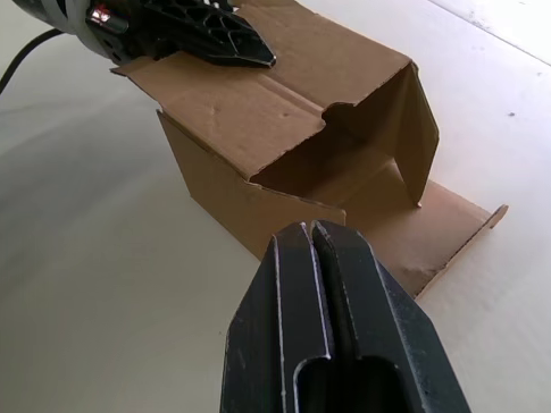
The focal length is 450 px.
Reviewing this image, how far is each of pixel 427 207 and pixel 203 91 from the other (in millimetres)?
125

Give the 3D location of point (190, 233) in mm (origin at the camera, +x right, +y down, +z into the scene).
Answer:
(-44, 14, 232)

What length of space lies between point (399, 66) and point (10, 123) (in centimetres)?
27.8

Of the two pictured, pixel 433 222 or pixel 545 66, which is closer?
pixel 433 222

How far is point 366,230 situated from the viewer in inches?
8.83

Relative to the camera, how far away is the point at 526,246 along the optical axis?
209 mm

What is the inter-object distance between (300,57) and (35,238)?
17.6cm

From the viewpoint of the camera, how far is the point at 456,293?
198mm

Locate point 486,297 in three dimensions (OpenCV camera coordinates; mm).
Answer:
(93, 40, 195)

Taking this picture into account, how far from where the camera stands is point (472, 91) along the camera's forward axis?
0.974 ft

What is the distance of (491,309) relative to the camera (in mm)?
191

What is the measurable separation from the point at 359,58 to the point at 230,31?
63 mm

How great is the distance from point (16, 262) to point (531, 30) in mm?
384

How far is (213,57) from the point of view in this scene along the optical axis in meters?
0.212

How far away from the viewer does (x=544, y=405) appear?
0.541ft

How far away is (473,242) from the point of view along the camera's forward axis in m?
0.212

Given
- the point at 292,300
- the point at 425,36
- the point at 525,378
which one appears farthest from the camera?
the point at 425,36

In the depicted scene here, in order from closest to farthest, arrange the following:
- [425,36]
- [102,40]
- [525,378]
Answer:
[525,378] → [102,40] → [425,36]

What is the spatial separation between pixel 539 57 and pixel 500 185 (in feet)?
0.447

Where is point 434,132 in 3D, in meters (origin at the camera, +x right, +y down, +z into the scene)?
(0.072, -0.033, 0.202)

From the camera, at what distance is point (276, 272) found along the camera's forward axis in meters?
0.072

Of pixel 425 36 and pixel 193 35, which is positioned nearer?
pixel 193 35

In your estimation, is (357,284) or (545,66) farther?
(545,66)
